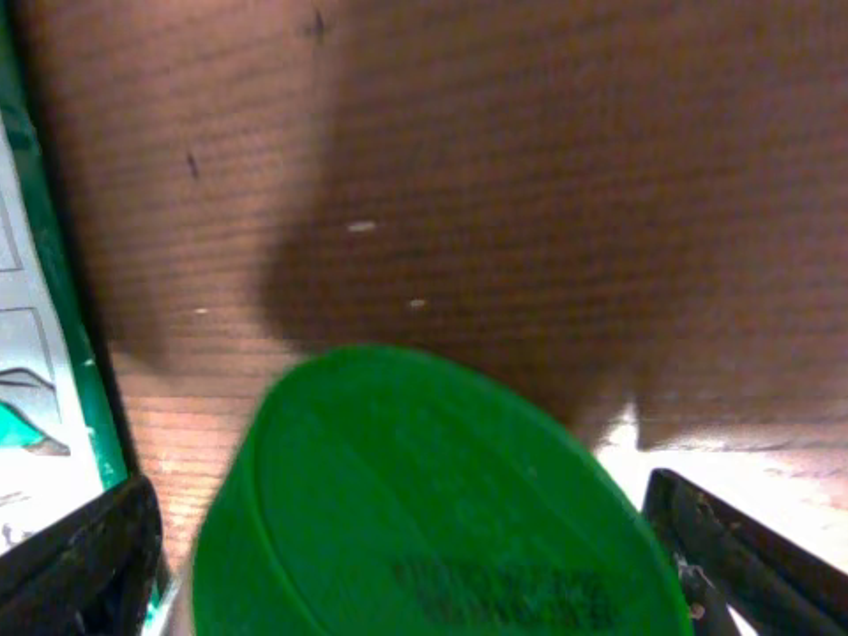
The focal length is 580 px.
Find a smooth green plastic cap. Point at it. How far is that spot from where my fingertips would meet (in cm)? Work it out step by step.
Where the fingertips would meet: at (389, 526), depth ≈ 9.5 cm
Smooth green plastic cap: at (417, 514), depth ≈ 7.7 cm
Ahead = object depth - fingertip depth = 7.7 - 9.5 = -1.8 cm
Right of the fingertips ≈ 0.4 cm
Down from the fingertips ≈ -0.8 cm
Distance = √(ahead² + right² + down²) = √((-1.8)² + 0.4² + (-0.8)²) = 2.0 cm
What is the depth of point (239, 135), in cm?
11.1
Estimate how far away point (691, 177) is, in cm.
8.9
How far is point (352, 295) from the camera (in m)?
0.114
